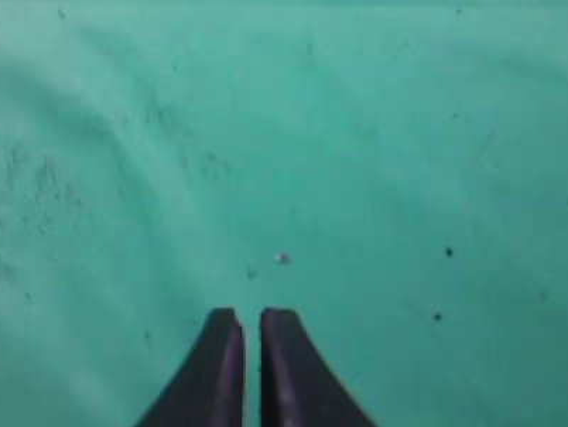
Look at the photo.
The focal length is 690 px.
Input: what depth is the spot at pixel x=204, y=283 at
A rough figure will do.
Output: 33 cm
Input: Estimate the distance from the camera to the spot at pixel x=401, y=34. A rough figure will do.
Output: 33 cm
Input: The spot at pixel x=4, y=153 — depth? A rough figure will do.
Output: 33 cm
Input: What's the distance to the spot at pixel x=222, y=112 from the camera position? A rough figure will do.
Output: 33 cm
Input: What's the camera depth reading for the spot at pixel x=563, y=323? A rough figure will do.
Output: 33 cm
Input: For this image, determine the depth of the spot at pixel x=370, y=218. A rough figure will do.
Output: 33 cm
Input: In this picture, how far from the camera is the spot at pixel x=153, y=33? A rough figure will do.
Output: 33 cm
